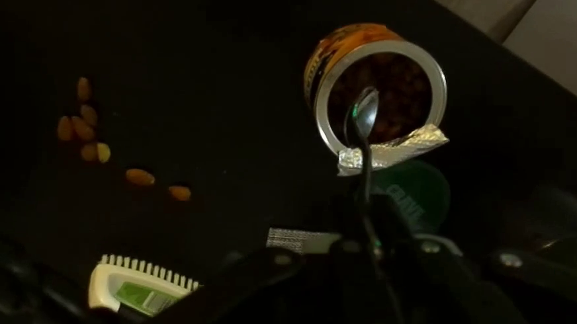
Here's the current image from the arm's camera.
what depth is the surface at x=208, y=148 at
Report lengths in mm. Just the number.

380

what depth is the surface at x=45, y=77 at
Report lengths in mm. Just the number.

344

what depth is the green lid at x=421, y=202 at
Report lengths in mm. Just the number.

414

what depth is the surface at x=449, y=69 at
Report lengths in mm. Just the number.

373

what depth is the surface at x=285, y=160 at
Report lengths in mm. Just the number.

391

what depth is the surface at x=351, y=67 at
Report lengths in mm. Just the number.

322

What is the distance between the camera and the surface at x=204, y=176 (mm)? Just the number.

389

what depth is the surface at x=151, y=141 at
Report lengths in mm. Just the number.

373

